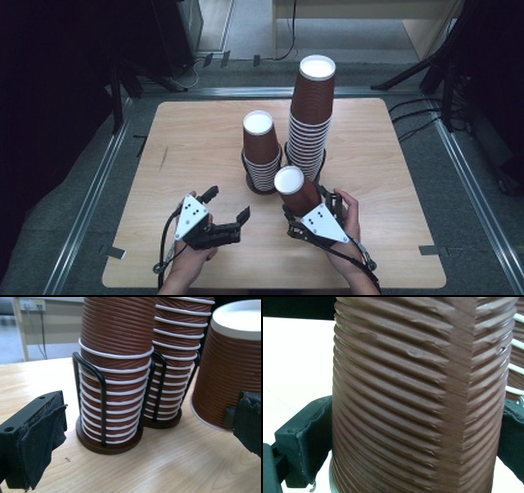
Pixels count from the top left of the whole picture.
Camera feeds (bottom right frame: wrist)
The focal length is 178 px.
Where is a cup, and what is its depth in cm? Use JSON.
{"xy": [417, 398], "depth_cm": 5.1}
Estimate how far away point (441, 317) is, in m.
0.046
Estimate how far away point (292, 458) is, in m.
0.064
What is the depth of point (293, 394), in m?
0.251
